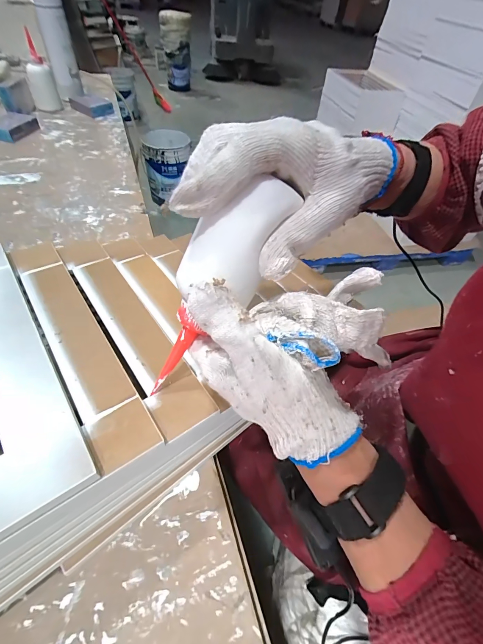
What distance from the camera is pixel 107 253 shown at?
14.00 inches

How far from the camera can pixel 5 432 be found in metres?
0.19

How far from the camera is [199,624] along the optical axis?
22.6 cm

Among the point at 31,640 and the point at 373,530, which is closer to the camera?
the point at 373,530

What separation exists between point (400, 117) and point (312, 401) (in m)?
1.85

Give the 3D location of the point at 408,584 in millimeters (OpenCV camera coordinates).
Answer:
(89, 140, 165)

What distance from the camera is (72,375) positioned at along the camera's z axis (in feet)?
0.77

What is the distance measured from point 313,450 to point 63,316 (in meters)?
0.23

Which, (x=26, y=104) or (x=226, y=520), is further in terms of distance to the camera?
(x=26, y=104)

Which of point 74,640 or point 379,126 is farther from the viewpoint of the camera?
point 379,126

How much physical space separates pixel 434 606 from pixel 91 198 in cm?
67.7

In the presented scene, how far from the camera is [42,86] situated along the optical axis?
805mm

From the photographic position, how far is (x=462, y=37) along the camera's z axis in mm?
1244

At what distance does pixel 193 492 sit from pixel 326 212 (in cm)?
25.8

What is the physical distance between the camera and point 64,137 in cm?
73.9

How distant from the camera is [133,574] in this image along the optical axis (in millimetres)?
241

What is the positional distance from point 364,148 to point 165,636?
1.209 ft

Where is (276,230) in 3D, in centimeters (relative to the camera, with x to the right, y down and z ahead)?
(2.2, -5.7, 19.3)

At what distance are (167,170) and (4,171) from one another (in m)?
1.36

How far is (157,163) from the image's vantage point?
1.79 metres

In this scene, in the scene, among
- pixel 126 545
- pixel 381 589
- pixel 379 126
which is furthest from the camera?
pixel 379 126

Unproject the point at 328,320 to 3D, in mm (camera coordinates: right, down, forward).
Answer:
(59, -1, 209)

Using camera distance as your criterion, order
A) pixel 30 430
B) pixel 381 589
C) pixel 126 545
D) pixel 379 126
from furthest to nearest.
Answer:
pixel 379 126 > pixel 126 545 > pixel 30 430 > pixel 381 589
